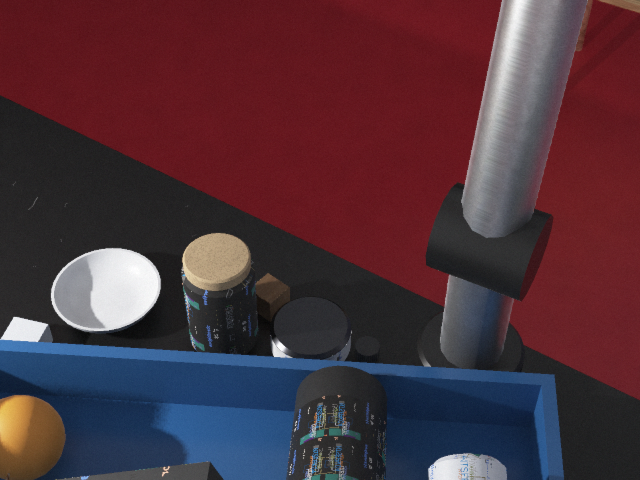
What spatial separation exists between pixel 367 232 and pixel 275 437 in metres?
1.501

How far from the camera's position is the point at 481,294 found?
0.975 m

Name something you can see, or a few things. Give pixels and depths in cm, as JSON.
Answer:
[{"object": "jar", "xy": [220, 294], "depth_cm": 102.7}, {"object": "bowl", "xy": [106, 290], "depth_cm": 117.1}]

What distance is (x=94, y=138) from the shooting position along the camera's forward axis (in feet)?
9.017

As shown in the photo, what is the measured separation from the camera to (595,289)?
94.47 inches

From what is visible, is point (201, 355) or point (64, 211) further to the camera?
point (64, 211)

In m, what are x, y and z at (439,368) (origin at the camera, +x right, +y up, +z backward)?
(0.115, -0.123, -1.012)

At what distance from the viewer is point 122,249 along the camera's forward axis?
1.181 metres

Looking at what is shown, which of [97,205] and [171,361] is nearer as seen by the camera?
[171,361]

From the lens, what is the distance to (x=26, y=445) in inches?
37.63

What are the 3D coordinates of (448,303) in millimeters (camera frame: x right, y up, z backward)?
(124, -61, -1020)

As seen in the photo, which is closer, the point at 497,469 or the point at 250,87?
the point at 497,469

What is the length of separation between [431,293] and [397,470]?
4.553ft

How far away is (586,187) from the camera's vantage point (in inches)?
103.46

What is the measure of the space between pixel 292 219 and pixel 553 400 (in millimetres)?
1600

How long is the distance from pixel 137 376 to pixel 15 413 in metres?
0.126

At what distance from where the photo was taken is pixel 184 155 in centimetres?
270.5

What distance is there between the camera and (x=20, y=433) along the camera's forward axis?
0.956 m
